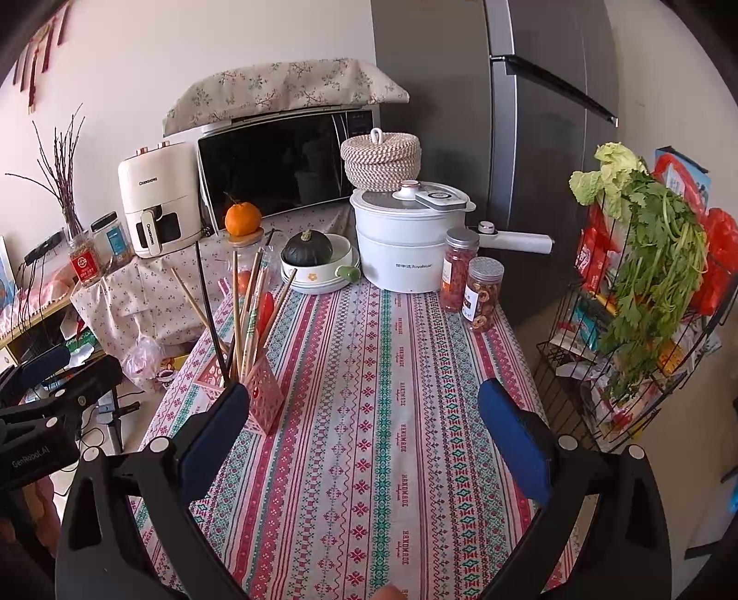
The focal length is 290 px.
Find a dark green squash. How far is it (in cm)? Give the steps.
Position in the image: (308, 249)
Opposite edges: (284, 248), (332, 248)
Size in the image = 332 − 284 = 48 px
Actual size ≈ 9.9 cm
Depth = focal length × actual size / size in the image = 290 × 9.9 / 48 = 59.8 cm
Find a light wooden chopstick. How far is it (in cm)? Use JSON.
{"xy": [224, 346], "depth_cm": 34.0}
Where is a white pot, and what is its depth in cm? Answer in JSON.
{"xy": [401, 236], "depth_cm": 47.4}
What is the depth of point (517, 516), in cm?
21.3
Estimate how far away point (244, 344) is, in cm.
31.4
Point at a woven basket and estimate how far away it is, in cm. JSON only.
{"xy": [380, 159], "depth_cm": 47.8}
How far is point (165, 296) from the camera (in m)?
0.649
